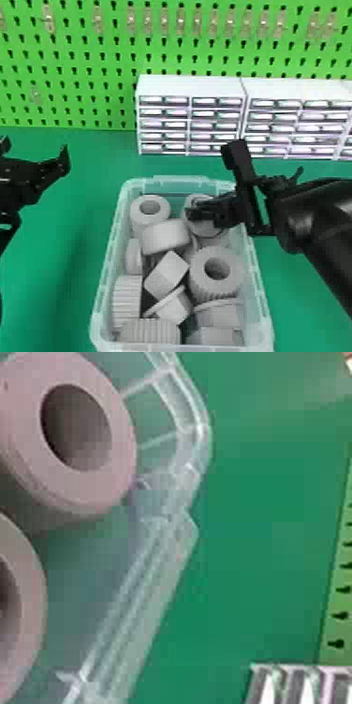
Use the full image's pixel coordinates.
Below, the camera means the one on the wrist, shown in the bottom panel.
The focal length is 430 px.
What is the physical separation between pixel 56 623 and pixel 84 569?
0.034 metres

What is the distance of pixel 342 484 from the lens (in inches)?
34.05

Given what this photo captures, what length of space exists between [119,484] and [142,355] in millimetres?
78

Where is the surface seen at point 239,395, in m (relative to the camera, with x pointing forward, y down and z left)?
(0.617, -0.189, -0.088)

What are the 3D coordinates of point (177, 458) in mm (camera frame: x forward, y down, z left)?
(263, -42, 0)

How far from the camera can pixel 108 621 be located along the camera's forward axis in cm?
18.9

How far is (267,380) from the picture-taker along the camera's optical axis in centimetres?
69.5

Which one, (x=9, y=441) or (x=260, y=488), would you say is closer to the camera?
(x=9, y=441)

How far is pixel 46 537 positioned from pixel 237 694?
0.308 meters

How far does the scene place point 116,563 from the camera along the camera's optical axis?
0.718ft

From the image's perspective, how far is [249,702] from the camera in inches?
18.74

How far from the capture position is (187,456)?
25.9 centimetres

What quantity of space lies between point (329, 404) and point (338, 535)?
283 mm

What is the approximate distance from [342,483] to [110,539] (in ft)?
2.399

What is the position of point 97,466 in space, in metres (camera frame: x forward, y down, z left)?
(0.250, -0.036, 0.046)

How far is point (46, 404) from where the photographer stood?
0.822 feet

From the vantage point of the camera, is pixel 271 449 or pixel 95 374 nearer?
pixel 95 374

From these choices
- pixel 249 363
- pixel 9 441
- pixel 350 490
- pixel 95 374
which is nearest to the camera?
pixel 9 441

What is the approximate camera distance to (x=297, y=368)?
0.802 meters

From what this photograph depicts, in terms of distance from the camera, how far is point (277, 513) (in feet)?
2.092

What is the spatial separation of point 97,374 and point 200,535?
0.873 feet

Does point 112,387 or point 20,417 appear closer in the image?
point 20,417

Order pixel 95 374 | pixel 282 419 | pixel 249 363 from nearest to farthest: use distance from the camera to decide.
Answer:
pixel 95 374
pixel 249 363
pixel 282 419
